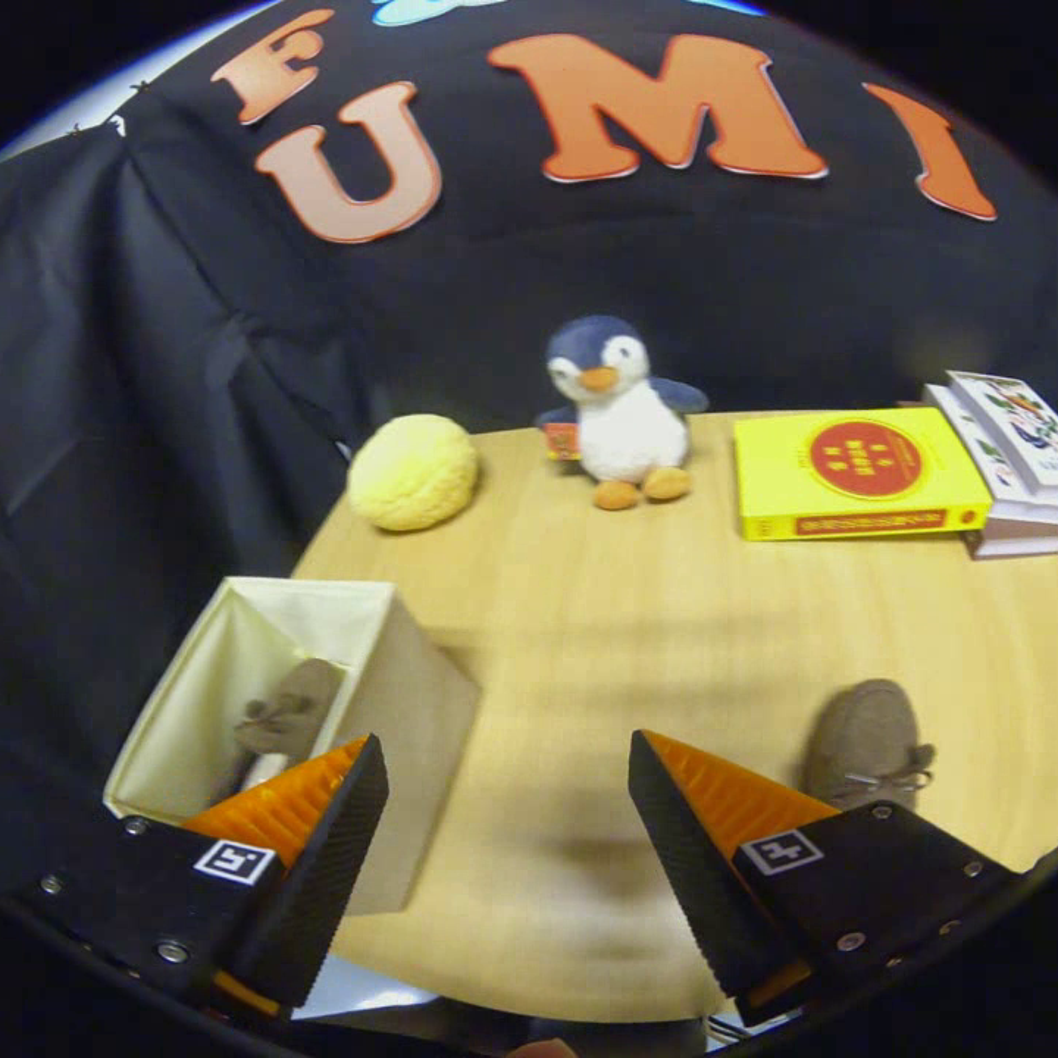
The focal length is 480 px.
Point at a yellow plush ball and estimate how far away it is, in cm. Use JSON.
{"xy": [413, 470], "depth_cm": 53.0}
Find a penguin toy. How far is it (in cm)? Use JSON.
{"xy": [622, 412], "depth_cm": 46.9}
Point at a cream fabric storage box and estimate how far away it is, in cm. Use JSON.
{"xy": [419, 706], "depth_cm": 31.6}
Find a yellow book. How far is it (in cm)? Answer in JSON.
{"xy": [857, 473], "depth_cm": 38.2}
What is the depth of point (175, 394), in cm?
72.4
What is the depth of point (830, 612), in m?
0.353
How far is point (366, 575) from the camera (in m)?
0.567
